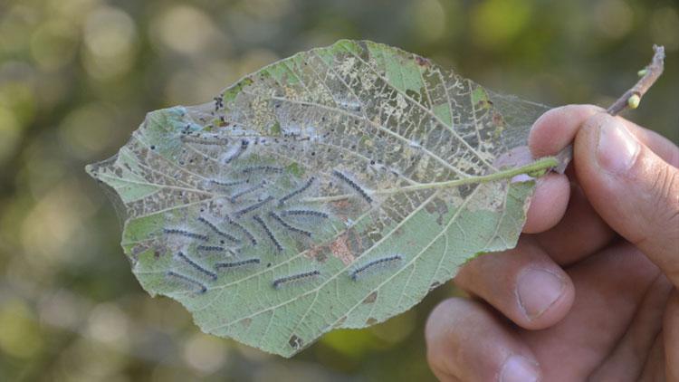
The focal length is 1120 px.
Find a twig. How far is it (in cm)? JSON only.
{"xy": [641, 84], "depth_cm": 30.1}
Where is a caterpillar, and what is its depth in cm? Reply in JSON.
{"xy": [373, 264], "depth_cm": 29.3}
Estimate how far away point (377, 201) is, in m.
0.298
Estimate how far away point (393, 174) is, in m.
0.300
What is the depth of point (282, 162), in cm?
29.5
